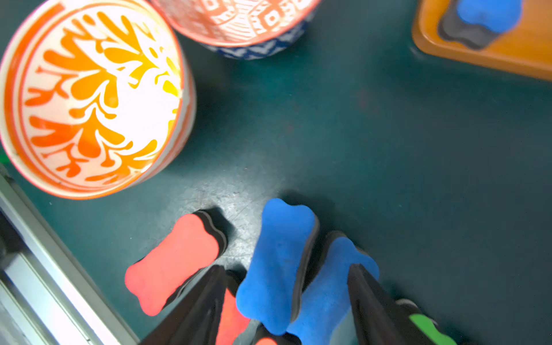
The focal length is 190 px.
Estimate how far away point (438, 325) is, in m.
0.140
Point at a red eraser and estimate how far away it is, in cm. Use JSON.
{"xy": [194, 245], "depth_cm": 14.2}
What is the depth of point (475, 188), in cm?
14.5
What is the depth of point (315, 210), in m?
0.153
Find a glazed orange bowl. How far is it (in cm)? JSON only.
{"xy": [98, 90], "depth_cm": 14.2}
